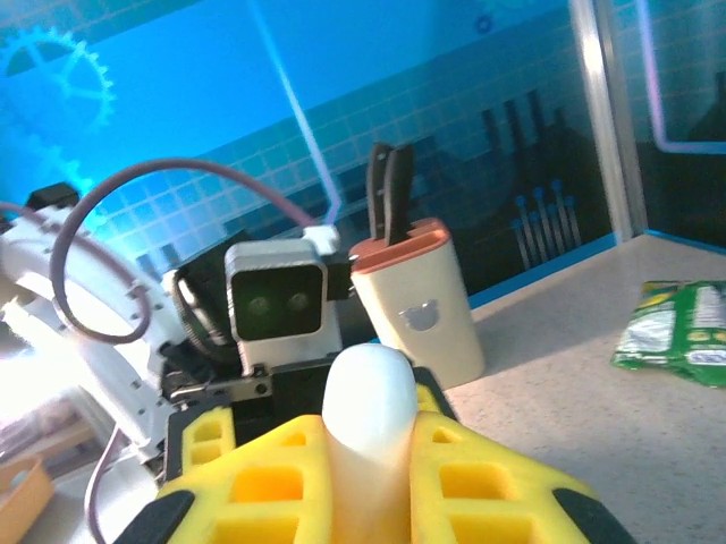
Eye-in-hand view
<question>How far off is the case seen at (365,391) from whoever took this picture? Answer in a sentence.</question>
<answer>The case seen at (365,391) lies at roughly 3.3 inches from the camera.</answer>
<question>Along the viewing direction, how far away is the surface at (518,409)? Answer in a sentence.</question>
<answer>Seen from the camera, the surface at (518,409) lies at a depth of 20.5 inches.</answer>
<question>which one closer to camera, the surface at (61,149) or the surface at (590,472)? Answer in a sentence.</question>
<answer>When the surface at (61,149) and the surface at (590,472) are compared by distance to the camera, the closer is the surface at (590,472).</answer>
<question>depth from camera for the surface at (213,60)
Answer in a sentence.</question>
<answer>The depth of the surface at (213,60) is 25.7 inches.</answer>
